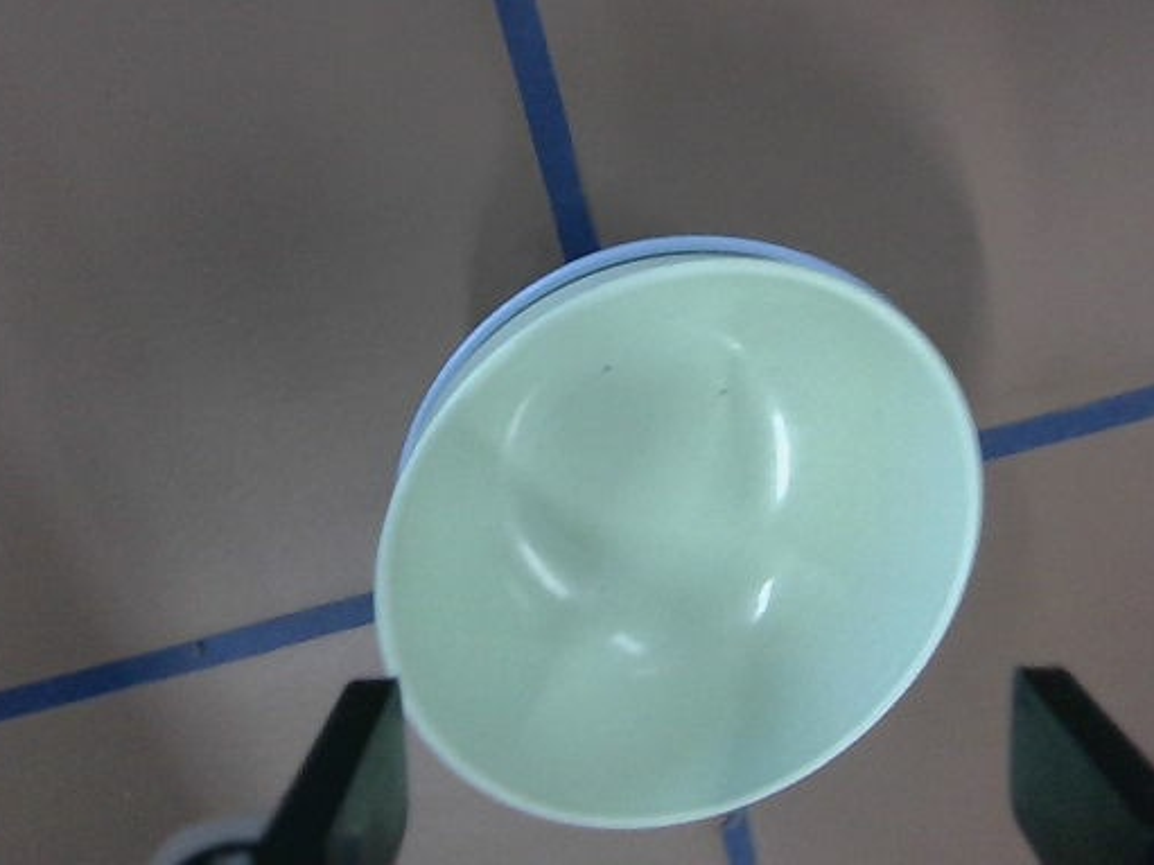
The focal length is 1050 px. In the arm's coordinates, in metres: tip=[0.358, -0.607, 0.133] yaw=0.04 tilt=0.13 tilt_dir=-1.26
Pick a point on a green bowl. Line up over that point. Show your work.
Green bowl: pixel (676, 549)
Spot straight below the gripper: (651, 427)
Gap right in the picture ≈ 0.007 m
Gap up in the picture ≈ -0.037 m
Picture right, in the arm's axes = (cos(yaw), sin(yaw)) = (cos(0.04), sin(0.04)) = (0.999, 0.040)
Picture up, in the arm's axes = (-sin(yaw), cos(yaw)) = (-0.040, 0.999)
Move = gap right × picture right + gap up × picture up = 0.007 × (0.999, 0.040) + (-0.037) × (-0.040, 0.999) = (0.008, -0.037) m
Target = tip + move = (0.358, -0.607) + (0.008, -0.037) = (0.366, -0.644) m
Length of the move = √(0.008² + (-0.037)²) = 0.038 m
Lined up already (within 0.02 m)? 0.038 ≥ 0.02, so no
